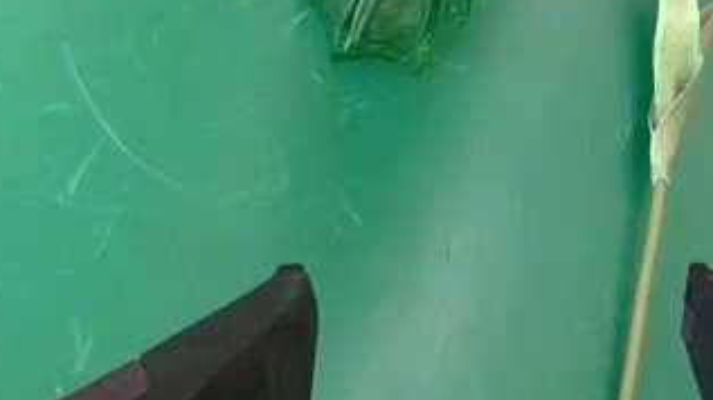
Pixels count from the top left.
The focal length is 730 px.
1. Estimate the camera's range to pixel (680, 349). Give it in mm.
256 mm
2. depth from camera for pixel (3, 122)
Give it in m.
0.256 m
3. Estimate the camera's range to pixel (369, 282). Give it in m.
0.252 m
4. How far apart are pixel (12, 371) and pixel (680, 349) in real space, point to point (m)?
0.221 m
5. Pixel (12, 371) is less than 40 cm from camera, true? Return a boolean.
True
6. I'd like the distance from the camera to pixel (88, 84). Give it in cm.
26.3 cm
